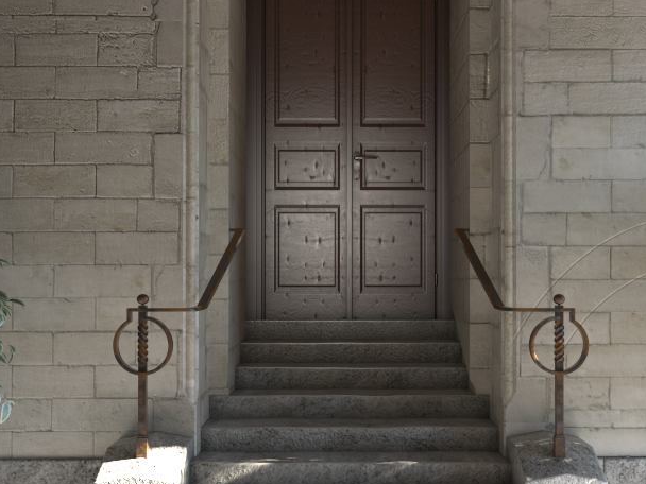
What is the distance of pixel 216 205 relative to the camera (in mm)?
4279

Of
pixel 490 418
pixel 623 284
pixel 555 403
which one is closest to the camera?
pixel 555 403

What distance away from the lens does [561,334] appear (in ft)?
11.6

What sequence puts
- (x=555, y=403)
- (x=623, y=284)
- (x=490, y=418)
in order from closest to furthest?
(x=555, y=403) < (x=623, y=284) < (x=490, y=418)

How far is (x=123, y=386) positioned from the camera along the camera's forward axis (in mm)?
3871

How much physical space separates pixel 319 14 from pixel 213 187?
53.8 inches

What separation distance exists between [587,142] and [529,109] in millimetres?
273

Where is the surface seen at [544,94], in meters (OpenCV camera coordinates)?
(0.91, -0.61, 3.87)

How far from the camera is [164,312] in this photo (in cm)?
388

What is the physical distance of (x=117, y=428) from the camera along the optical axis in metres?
3.87

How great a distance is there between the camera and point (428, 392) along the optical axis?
4.32m

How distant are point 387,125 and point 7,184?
2053mm

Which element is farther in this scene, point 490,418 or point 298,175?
point 298,175

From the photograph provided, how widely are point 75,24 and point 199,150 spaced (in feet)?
2.33

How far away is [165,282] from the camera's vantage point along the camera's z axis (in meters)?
3.88

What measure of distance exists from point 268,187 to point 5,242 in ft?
5.17

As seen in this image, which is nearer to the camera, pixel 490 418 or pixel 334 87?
pixel 490 418

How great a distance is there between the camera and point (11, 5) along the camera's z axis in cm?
393

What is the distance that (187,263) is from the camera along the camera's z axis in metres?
3.89

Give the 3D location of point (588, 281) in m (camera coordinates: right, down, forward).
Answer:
(1.09, 0.16, 3.84)

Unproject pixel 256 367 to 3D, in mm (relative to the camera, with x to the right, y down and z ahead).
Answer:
(-316, 601, 4488)

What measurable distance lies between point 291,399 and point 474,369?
2.74ft

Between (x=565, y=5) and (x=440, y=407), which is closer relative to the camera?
(x=565, y=5)
